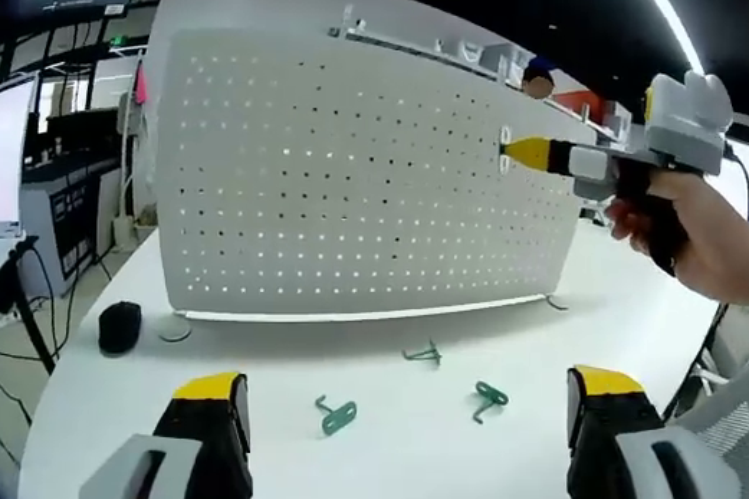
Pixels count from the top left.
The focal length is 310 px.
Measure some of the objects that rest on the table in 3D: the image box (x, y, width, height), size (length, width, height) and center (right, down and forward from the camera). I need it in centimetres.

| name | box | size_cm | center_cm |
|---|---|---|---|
| green hook | [315, 394, 42, 42] | [3.6, 2.1, 2.2] | [-3.8, 16.5, 26.0] |

